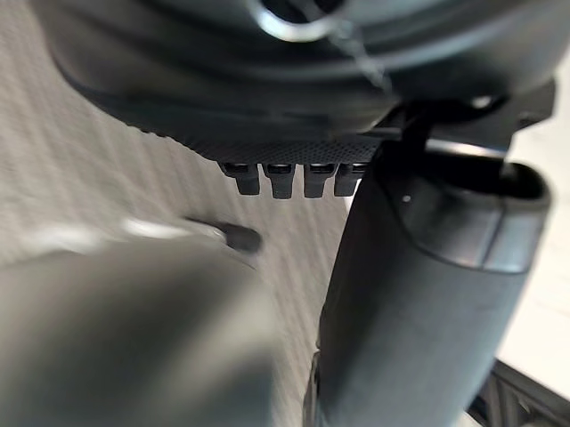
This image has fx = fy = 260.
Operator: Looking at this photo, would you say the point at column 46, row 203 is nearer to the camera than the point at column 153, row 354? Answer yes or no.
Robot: No
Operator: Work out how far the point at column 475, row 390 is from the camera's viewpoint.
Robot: 56 mm
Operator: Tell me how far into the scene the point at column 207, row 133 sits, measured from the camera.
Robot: 63 mm
